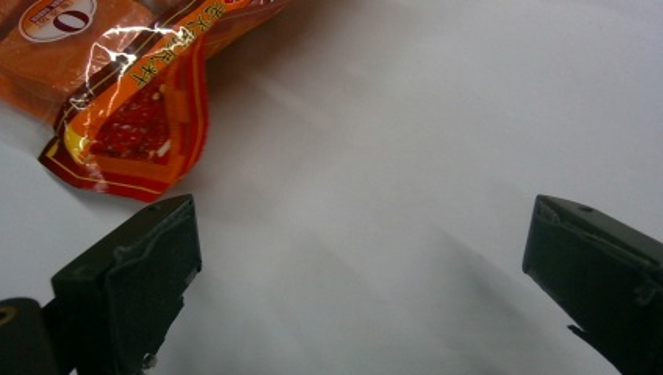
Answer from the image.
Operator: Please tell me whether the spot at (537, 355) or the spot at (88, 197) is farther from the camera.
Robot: Farther: the spot at (88, 197)
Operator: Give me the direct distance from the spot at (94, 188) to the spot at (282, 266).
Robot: It's about 3.0 inches.
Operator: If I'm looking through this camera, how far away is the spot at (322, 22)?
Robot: Approximately 7.2 inches.
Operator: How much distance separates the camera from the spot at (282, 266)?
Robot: I'd estimate 4.9 inches.
